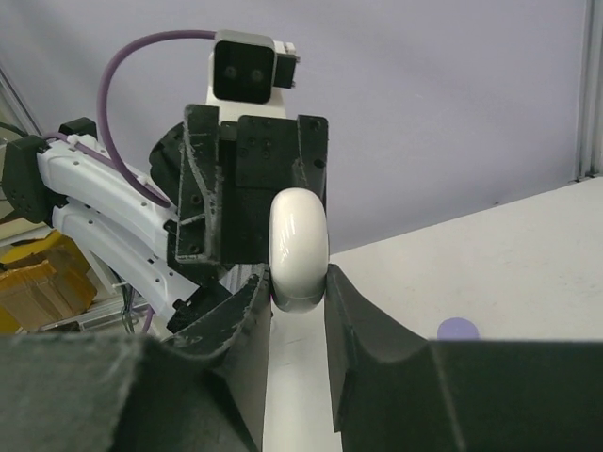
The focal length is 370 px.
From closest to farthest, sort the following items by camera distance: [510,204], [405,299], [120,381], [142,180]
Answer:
[120,381], [142,180], [405,299], [510,204]

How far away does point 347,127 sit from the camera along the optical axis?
70.3 centimetres

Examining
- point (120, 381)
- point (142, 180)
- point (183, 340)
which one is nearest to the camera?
point (120, 381)

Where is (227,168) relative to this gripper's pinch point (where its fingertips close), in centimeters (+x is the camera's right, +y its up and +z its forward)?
(-4.6, 5.6, 8.2)

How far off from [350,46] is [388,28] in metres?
0.072

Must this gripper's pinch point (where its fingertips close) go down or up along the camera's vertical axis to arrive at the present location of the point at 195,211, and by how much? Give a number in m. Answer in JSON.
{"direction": "up", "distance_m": 0.028}

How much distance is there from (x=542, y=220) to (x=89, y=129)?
714mm

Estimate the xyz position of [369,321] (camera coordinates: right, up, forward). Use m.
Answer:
(0.016, -0.022, 0.088)

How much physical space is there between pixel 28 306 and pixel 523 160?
1094 millimetres

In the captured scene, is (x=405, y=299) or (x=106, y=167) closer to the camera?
(x=106, y=167)

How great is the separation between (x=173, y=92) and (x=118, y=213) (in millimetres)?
341

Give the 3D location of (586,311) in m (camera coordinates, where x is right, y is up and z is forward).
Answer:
(0.357, -0.104, 0.456)

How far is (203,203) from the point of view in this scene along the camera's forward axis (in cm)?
22.2

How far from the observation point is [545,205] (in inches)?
26.71

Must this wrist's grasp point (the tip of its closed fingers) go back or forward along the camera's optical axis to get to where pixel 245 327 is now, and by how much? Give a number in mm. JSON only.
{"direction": "back", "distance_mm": 66}

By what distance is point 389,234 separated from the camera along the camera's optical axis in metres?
0.817

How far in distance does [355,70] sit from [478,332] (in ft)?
1.571

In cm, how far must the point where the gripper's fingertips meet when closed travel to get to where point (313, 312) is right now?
46.5

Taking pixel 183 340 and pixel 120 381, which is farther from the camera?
pixel 183 340

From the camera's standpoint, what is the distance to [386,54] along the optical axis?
64.9 cm

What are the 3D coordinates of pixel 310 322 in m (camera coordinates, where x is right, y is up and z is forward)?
(0.012, -0.148, 0.579)

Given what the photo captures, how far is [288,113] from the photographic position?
0.683 m

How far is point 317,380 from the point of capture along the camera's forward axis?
1.567ft

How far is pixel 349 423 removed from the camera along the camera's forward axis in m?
0.076

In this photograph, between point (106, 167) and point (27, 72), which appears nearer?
point (106, 167)

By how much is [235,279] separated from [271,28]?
428mm

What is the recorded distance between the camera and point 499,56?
2.182 feet
